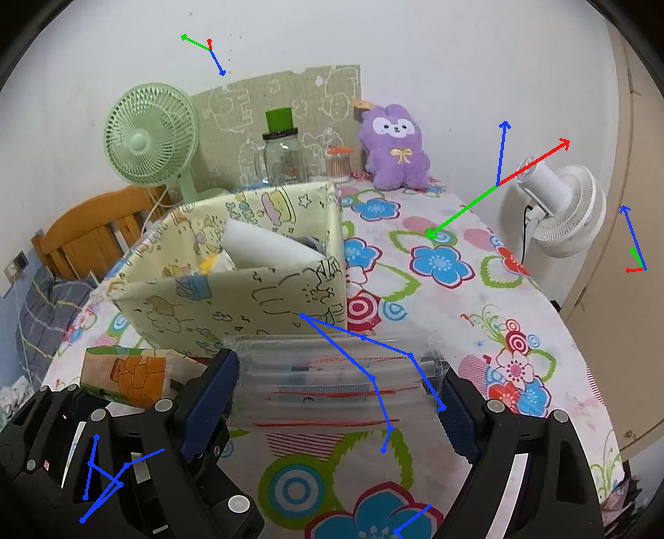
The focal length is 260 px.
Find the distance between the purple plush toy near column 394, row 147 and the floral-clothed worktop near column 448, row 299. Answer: I get 346 mm.
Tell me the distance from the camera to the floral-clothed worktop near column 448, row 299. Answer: About 241 mm.
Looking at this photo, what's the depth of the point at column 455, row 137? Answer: Roughly 524 mm.
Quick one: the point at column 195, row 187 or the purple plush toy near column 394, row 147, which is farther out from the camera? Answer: The point at column 195, row 187 is farther.
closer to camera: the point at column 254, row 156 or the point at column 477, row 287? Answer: The point at column 477, row 287 is in front.
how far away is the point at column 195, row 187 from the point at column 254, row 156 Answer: About 190 mm apart.
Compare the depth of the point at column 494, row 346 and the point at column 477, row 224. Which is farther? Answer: The point at column 477, row 224 sits farther back.
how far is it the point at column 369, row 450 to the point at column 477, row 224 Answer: Estimated: 359 mm.
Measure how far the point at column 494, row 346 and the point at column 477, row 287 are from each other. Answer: Just about 81 mm.
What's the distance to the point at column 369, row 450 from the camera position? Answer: About 144 mm from the camera.
